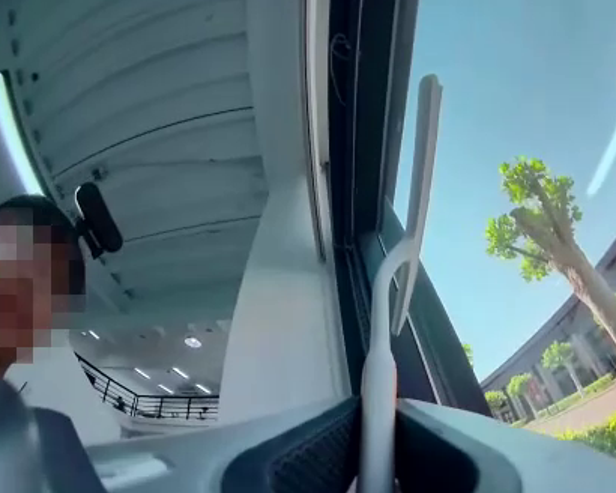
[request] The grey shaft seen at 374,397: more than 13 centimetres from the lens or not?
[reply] No
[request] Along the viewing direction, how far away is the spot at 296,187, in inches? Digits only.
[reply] 37.5
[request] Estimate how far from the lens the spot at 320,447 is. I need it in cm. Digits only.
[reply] 6.3
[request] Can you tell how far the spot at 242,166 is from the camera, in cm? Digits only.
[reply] 141.0
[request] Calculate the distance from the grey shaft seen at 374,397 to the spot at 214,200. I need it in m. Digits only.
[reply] 1.640
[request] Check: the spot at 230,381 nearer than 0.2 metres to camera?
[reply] No
